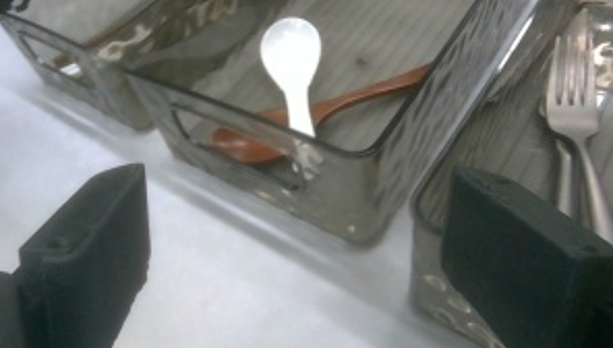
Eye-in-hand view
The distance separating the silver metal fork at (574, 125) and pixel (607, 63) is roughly 6 cm.
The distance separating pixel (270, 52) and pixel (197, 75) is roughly 6 cm.
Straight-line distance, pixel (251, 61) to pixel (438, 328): 23 cm.
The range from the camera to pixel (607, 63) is 29 cm.
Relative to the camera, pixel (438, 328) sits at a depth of 21 cm.
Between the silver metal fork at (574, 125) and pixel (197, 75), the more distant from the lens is pixel (197, 75).
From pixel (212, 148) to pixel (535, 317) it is 20 cm.
